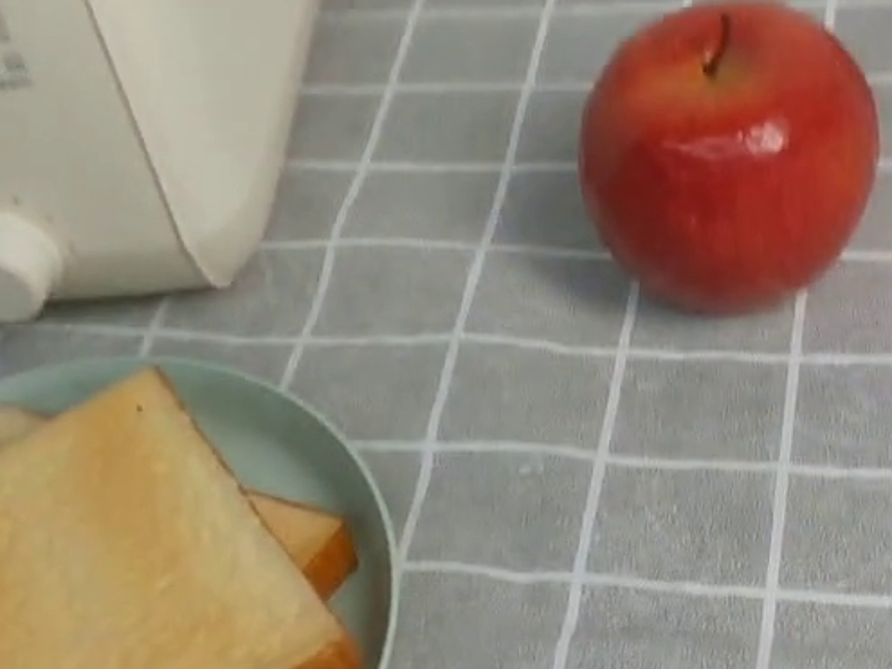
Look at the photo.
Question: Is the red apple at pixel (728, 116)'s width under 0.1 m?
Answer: yep

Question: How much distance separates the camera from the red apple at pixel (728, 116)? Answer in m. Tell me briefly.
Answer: Maybe 0.418 m.

